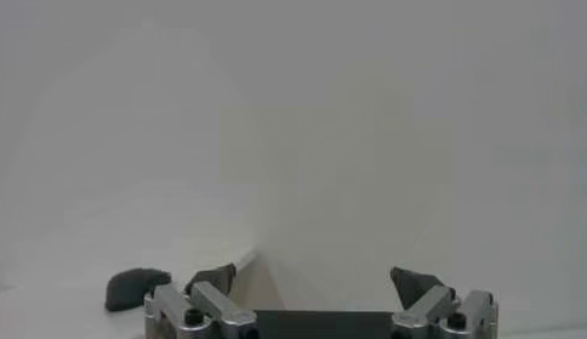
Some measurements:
Say which is more distant from the camera: pixel (3, 46) or pixel (370, 247). Answer in JSON.
Answer: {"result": "pixel (3, 46)"}
What distance separates pixel (440, 215) from the camera (millimetres)? Answer in JSON.
Answer: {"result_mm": 630}
Camera distance of pixel (499, 210) (millimetres)? Answer in JSON.
Answer: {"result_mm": 609}
What's the distance to pixel (324, 209) from the camera position (millimetres)? Answer in JSON.
Answer: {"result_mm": 674}
Camera-to-pixel (449, 235) range (millimetres)? Answer in JSON.
Answer: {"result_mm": 630}
Guess how far pixel (92, 289) is from the lens. (Unit: millimetres) Answer in JSON.
Answer: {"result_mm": 656}
